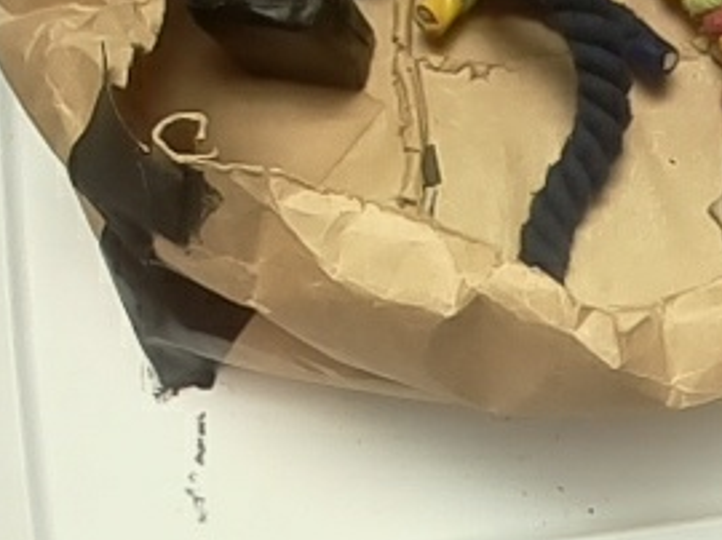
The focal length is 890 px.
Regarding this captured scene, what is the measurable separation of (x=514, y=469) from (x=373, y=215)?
0.13 metres

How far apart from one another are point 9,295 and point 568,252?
192 millimetres

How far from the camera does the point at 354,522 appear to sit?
28.5 cm

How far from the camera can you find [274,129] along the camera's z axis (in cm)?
31.8

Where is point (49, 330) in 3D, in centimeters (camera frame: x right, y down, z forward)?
(-10.6, 2.1, 31.7)

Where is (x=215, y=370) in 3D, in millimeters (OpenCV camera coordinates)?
(-49, 33, 303)

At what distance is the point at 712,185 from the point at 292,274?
0.17 meters

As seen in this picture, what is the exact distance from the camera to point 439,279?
0.577ft

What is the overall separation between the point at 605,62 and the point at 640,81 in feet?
0.12

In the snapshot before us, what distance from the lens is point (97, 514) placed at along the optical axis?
0.987 ft

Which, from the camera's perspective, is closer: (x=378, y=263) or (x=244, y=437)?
(x=378, y=263)

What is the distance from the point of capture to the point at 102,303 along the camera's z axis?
1.034 feet

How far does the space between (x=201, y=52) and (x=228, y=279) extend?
0.495ft

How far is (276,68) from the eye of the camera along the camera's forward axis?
12.23 inches

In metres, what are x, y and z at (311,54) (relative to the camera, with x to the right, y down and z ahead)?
(-0.016, -0.068, 0.294)

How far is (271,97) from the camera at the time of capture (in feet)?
1.05

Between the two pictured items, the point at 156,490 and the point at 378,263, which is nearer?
the point at 378,263

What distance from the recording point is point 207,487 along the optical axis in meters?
0.30

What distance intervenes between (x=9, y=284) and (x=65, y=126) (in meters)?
0.12

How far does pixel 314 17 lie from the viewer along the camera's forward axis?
0.907 ft

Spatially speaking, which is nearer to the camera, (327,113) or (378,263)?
(378,263)
